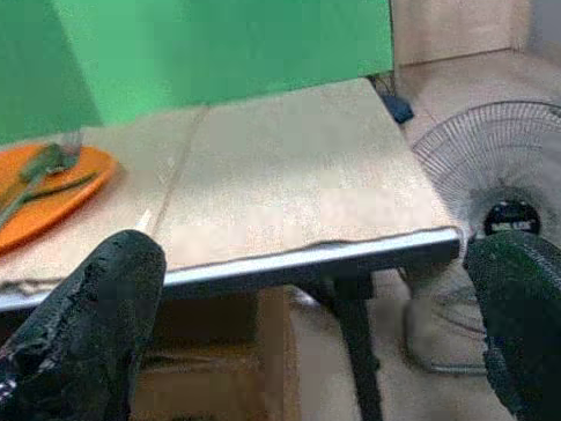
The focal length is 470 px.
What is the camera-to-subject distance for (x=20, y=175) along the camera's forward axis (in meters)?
0.48

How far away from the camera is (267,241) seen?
1.097 ft

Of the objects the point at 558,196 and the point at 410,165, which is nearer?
the point at 410,165

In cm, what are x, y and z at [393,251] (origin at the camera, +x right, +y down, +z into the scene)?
(7.2, 2.6, 30.1)

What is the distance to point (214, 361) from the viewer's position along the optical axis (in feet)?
1.62

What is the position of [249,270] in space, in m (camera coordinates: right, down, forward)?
(-0.021, 0.039, 0.311)

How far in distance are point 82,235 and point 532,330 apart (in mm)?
367

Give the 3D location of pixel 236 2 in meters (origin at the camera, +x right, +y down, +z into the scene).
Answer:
(-0.050, -0.237, 0.534)

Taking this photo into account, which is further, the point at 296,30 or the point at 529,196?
the point at 529,196

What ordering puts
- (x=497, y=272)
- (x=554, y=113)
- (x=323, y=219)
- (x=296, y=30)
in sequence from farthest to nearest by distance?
(x=554, y=113)
(x=296, y=30)
(x=323, y=219)
(x=497, y=272)

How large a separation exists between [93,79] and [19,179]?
170 millimetres

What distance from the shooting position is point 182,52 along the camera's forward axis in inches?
22.30

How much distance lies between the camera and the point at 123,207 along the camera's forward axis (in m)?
0.41

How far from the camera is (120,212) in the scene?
16.05 inches

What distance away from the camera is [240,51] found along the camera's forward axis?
56.2 cm

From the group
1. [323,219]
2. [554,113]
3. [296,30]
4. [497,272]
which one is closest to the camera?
[497,272]

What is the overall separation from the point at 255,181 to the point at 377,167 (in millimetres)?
106

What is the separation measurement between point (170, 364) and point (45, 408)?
462 mm

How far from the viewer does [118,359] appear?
0.07 meters

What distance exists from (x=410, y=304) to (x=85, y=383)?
1117 mm

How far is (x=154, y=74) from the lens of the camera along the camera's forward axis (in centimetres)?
58.3

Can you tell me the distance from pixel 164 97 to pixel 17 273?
315 millimetres

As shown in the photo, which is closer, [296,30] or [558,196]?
[296,30]
